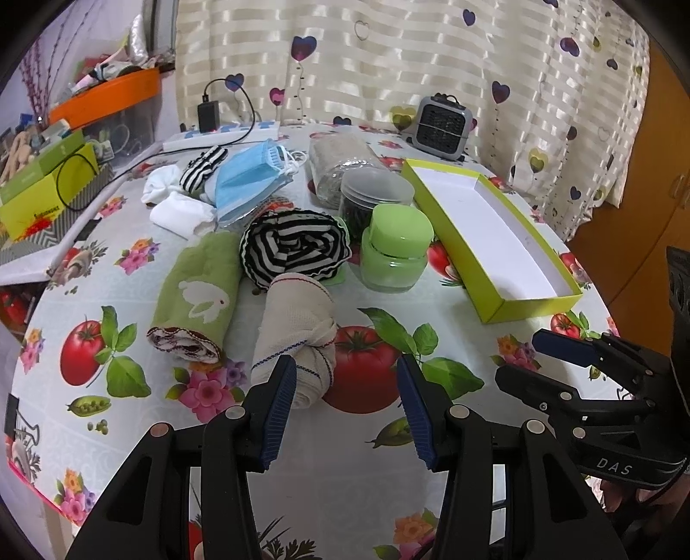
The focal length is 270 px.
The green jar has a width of 5.2 centimetres.
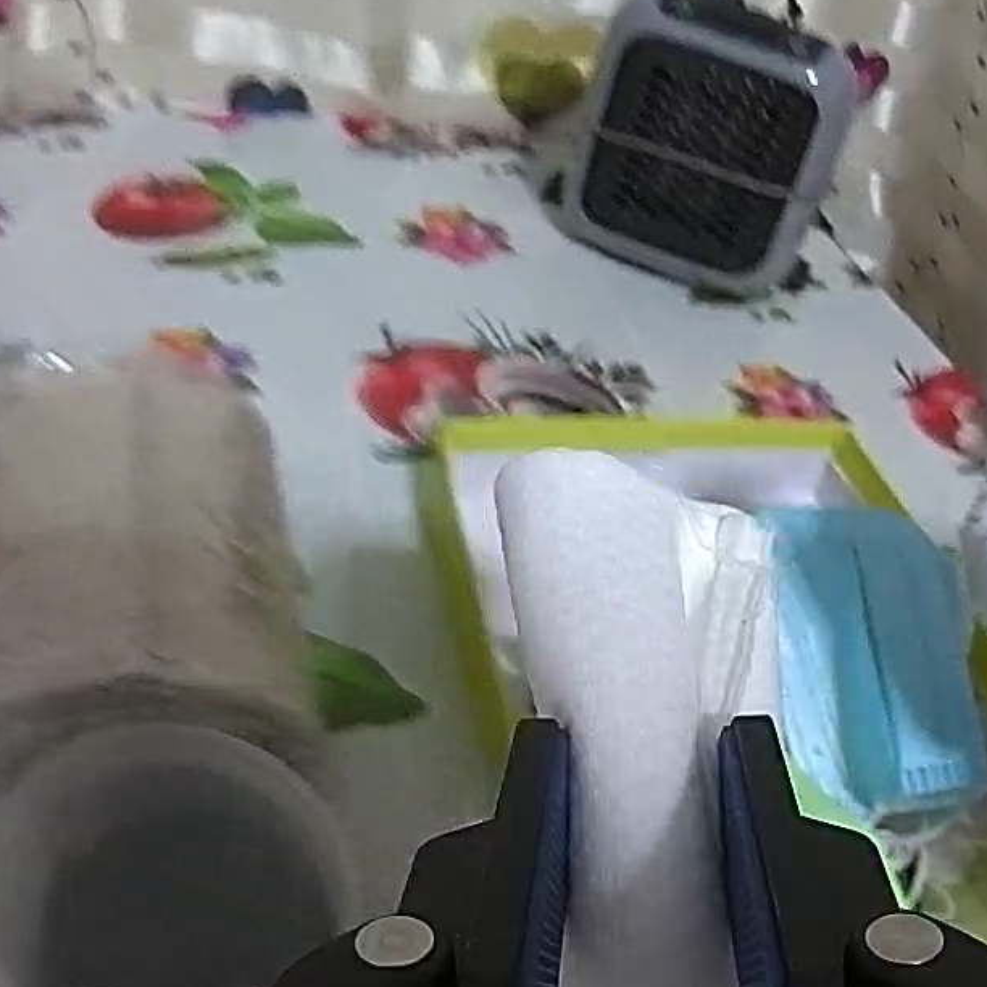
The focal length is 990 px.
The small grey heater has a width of 11.8 centimetres.
